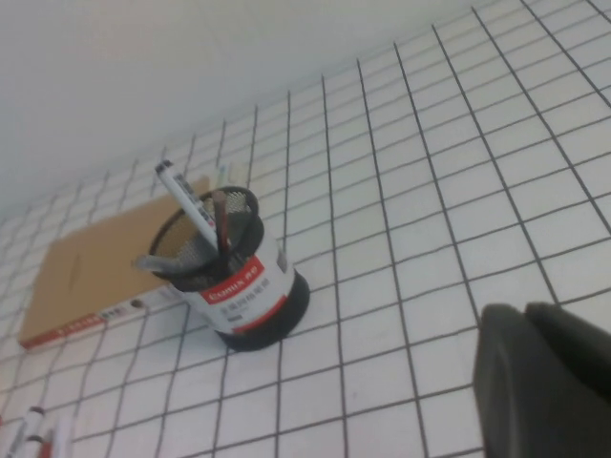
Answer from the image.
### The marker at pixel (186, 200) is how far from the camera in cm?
approx. 43 centimeters

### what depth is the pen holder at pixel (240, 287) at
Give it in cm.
approx. 40 centimeters

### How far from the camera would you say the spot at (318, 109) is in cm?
approx. 68 centimeters

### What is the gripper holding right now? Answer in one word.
Nothing

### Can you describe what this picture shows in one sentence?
A black mesh cup with a white and red label holds a few pen-like items on a white tiled surface with dark grid lines, with a flat brown piece behind it, a few marker-like items at the lower left edge, and part of a dark gripper at the lower right.

